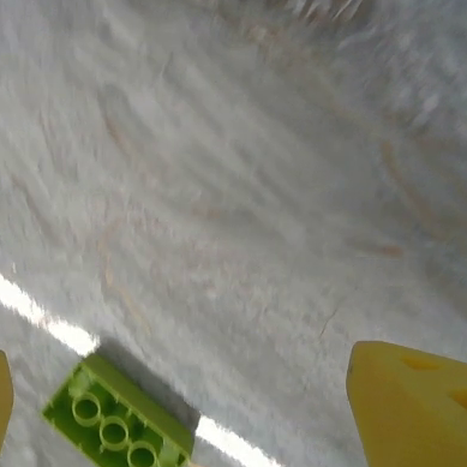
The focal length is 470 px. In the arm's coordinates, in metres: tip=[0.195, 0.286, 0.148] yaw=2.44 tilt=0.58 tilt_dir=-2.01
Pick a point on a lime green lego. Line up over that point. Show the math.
Lime green lego: at (127, 435)
Going straight down, the gripper lands at: (224, 297)
Error right in the image ≈ -0.042 m
Error up in the image ≈ -0.058 m
Image right, in the arm's axes = (cos(yaw), sin(yaw)) = (cos(2.44), sin(2.44)) = (-0.764, 0.645)
Image up, in the arm's axes = (-sin(yaw), cos(yaw)) = (-0.645, -0.764)
Move = error right × image right + error up × image up = -0.042 × (-0.764, 0.645) + (-0.058) × (-0.645, -0.764) = (0.069, 0.017) m
Target = tip + move = (0.195, 0.286) + (0.069, 0.017) = (0.264, 0.303) m
Length of the move = √(0.069² + 0.017²) = 0.071 m
Already lined up (within 0.02 m)? 0.071 ≥ 0.02, so no
